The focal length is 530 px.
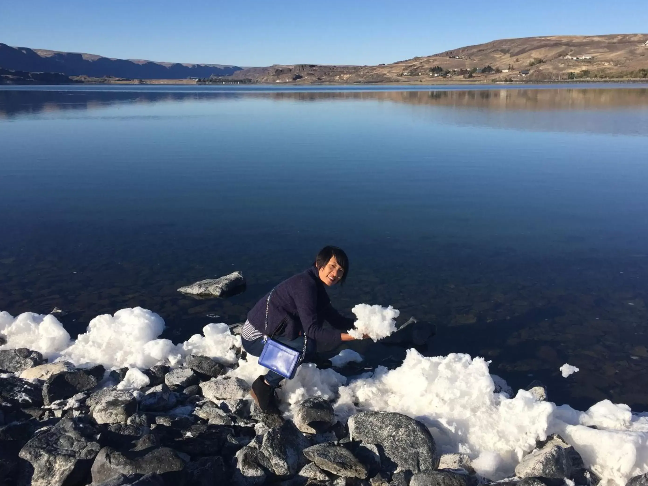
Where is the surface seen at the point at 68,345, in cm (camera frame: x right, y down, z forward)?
(-369, 149, 766)

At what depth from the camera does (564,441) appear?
5.34 meters

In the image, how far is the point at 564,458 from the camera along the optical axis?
4945 millimetres

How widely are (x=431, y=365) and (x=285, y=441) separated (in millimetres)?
2163

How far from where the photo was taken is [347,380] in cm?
688

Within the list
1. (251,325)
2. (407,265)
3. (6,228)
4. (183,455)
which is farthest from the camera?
(6,228)

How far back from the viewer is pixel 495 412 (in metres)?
5.80

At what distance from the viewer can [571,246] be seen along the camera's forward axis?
11.8 metres

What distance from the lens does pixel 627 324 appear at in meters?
8.35

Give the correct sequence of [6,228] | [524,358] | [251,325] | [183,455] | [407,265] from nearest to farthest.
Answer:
[183,455] → [251,325] → [524,358] → [407,265] → [6,228]

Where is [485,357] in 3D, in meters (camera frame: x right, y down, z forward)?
(2.34, 1.65, 7.68)

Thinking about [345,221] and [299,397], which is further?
[345,221]

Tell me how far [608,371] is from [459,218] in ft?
23.1

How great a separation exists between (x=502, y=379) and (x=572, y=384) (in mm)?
941

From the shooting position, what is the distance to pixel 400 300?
9.39 m

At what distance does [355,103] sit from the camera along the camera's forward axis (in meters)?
59.2

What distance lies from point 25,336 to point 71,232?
5723 millimetres

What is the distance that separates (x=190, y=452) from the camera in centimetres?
512

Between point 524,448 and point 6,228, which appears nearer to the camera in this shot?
point 524,448

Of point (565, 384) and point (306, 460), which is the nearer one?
point (306, 460)

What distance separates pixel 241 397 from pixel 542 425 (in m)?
3.30

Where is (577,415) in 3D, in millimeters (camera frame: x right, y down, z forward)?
(2826, 1927, 5906)

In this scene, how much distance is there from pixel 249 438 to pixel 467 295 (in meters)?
5.33
